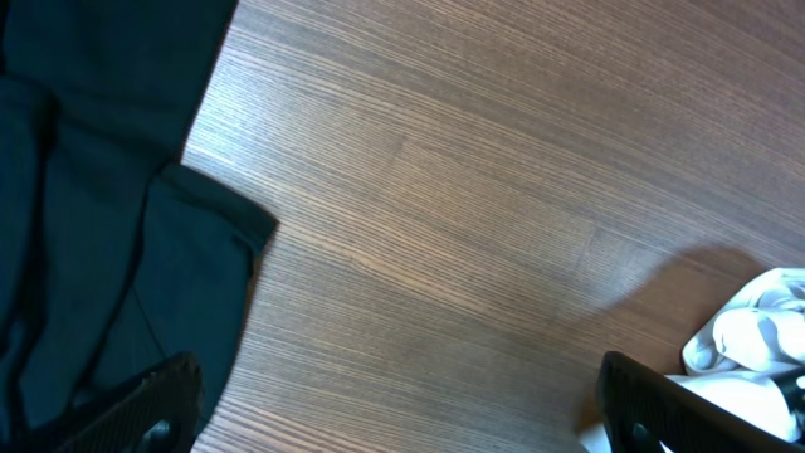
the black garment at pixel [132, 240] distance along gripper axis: 15.7 cm
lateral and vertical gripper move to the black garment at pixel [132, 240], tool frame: Left: 17.2 cm and down: 4.9 cm
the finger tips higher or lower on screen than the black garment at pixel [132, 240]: Lower
